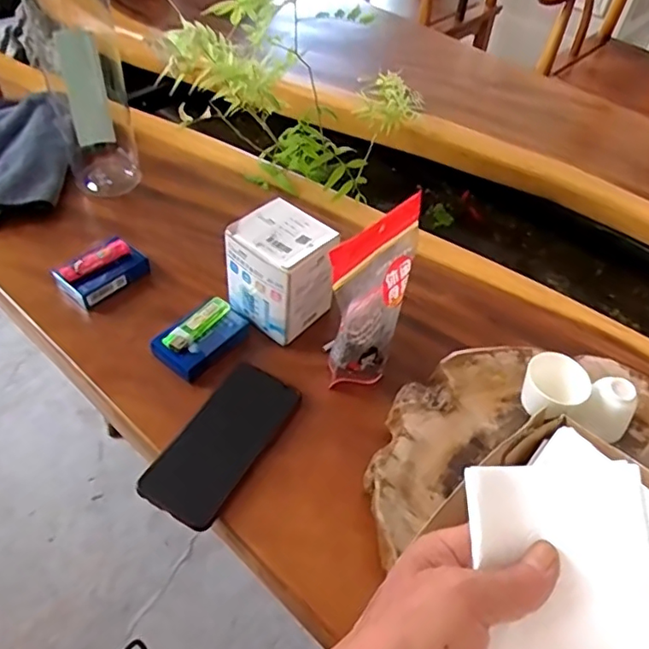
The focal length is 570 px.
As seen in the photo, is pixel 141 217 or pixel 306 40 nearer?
pixel 141 217

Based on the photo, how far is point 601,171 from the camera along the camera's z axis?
37.27 inches

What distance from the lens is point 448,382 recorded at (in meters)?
0.547

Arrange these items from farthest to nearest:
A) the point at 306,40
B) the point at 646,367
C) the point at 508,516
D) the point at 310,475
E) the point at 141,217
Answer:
the point at 306,40 → the point at 141,217 → the point at 646,367 → the point at 310,475 → the point at 508,516

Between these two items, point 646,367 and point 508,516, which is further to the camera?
point 646,367

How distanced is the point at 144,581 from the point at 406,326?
0.858 meters

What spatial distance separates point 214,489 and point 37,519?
89.9cm

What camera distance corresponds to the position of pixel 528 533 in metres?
0.291

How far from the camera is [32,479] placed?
1.239 m

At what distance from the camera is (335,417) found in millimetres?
571

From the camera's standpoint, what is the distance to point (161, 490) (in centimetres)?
49.3

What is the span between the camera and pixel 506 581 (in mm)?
263

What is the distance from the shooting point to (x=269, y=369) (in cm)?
59.3

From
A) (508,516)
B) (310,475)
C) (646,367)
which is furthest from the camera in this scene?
(646,367)

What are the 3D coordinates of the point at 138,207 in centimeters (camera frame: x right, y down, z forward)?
(-25.0, -15.7, 76.8)

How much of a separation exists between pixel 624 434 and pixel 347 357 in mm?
266

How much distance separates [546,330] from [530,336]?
0.073ft

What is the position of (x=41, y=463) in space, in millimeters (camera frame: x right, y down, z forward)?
(-628, 308, 1264)

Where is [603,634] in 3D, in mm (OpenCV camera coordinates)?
(132, 146, 269)

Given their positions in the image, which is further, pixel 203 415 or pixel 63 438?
pixel 63 438

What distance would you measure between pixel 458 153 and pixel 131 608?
1029 millimetres

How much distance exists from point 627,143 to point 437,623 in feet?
3.118

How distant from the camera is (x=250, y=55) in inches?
30.22
